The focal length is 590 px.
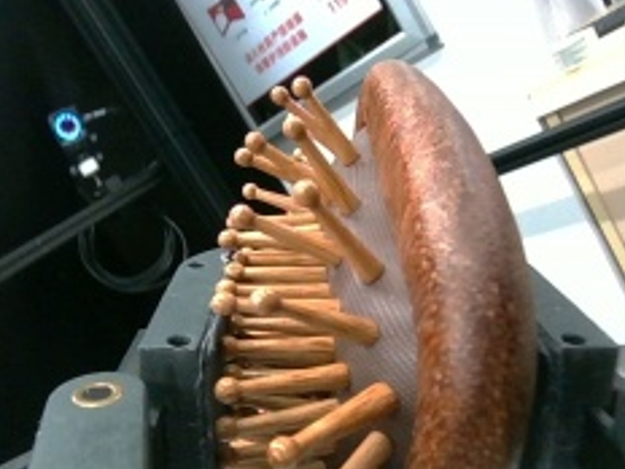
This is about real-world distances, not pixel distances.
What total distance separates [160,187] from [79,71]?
0.334 metres

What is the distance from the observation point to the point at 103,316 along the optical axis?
1.374 meters

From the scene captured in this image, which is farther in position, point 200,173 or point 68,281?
point 200,173

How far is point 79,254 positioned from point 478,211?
55.52 inches

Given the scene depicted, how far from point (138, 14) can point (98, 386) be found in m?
1.488

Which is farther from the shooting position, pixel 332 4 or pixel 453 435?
pixel 332 4

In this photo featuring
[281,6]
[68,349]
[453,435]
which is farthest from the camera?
[281,6]

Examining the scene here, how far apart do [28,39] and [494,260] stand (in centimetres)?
151.2

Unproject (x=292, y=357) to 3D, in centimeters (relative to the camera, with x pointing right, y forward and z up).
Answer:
(-0.3, 9.0, -1.9)

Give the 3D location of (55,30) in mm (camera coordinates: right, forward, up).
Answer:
(-611, 1387, 482)

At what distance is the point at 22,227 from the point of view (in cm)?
126.4

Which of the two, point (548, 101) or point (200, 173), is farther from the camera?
point (200, 173)

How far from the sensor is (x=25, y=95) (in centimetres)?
132.1

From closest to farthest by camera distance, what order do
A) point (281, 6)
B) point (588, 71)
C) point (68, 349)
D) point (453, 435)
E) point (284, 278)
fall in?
point (453, 435)
point (284, 278)
point (588, 71)
point (68, 349)
point (281, 6)

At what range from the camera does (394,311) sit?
8.6 cm

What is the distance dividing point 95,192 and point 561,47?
1064 mm

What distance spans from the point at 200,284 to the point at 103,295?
137.4 centimetres

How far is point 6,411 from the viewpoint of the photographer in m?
1.179

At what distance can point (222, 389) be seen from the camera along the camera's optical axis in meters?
0.084

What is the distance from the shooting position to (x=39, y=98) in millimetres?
1341

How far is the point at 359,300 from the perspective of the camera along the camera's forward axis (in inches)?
3.63

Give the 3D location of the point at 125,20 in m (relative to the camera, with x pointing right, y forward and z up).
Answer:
(-0.454, 1.421, 0.517)

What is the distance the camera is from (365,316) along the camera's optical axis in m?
0.090
